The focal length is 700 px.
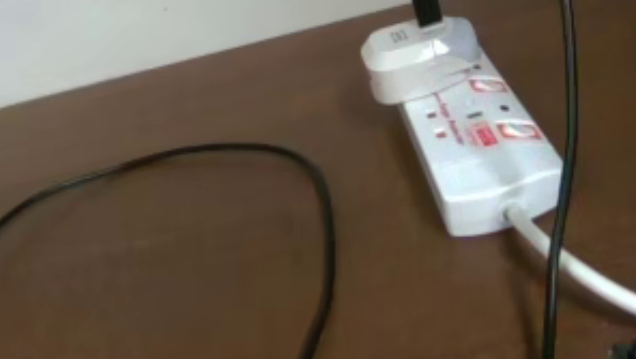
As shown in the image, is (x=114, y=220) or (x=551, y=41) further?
(x=551, y=41)

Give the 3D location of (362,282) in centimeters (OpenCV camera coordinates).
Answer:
(2.1, 5.0, 35.1)

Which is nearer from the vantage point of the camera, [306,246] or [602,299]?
[602,299]

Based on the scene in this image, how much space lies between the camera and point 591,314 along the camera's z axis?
30.6cm

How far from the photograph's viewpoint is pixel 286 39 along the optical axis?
0.61 m

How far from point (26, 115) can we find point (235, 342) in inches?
14.73

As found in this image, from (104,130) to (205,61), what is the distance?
114mm

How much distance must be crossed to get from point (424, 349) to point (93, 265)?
0.20 meters

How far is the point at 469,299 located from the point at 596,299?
53mm

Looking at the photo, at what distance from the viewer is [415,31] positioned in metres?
0.43

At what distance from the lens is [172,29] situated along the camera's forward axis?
60.6 centimetres

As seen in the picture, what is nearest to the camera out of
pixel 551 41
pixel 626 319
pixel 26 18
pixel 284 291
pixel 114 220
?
pixel 626 319

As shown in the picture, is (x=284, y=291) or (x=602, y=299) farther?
(x=284, y=291)

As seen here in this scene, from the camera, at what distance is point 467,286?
0.34 metres

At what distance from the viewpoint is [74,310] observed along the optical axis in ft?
1.25

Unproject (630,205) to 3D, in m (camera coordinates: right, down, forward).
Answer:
(0.154, 0.012, 0.353)

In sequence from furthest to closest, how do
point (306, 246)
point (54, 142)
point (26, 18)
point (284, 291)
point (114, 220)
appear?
point (26, 18) → point (54, 142) → point (114, 220) → point (306, 246) → point (284, 291)

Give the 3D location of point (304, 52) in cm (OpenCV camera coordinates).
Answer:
(-1.2, -10.7, 57.7)

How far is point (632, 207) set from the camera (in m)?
0.35

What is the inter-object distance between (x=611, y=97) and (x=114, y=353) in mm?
320

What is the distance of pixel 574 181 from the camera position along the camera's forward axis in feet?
1.24

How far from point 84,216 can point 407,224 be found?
21.4 cm

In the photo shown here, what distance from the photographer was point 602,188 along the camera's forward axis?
1.206ft
